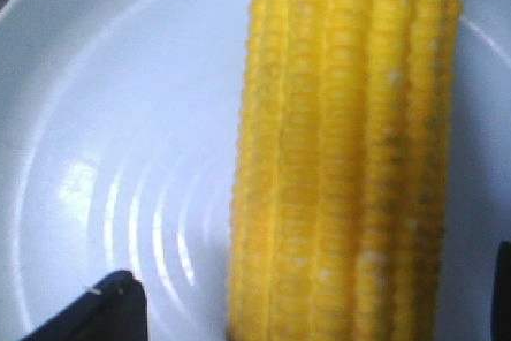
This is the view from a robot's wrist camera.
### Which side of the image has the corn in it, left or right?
Right

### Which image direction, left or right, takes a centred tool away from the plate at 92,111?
Right

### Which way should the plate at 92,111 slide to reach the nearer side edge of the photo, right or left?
Left

